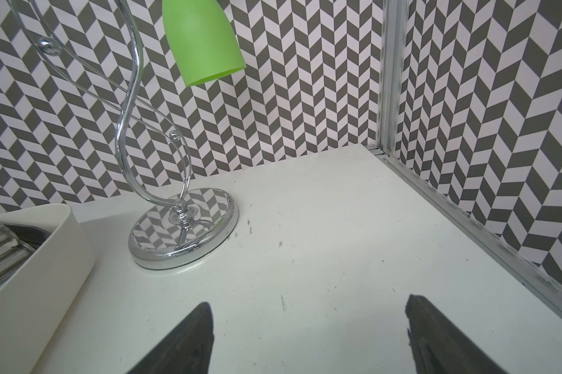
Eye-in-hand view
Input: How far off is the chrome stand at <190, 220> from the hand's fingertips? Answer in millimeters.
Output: Approximately 269 mm.
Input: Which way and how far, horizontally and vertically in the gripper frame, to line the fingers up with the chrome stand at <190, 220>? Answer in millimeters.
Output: Left by 145 mm and down by 109 mm.
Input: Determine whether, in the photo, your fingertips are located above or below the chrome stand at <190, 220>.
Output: Below.
